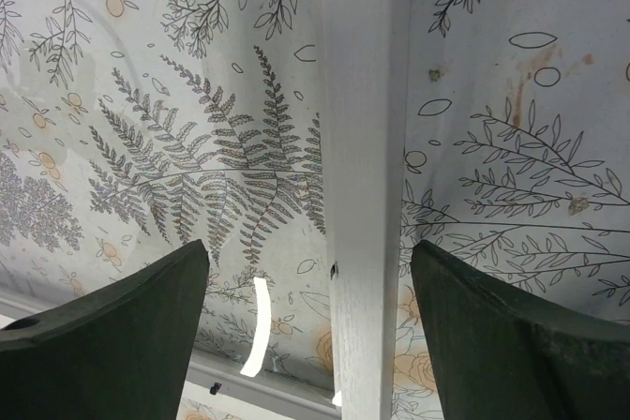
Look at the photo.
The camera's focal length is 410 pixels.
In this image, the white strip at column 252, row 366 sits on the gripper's left.
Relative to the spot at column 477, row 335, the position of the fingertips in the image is higher.
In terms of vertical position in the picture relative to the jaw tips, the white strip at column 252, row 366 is further down.
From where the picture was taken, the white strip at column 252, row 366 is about 0.24 m away.
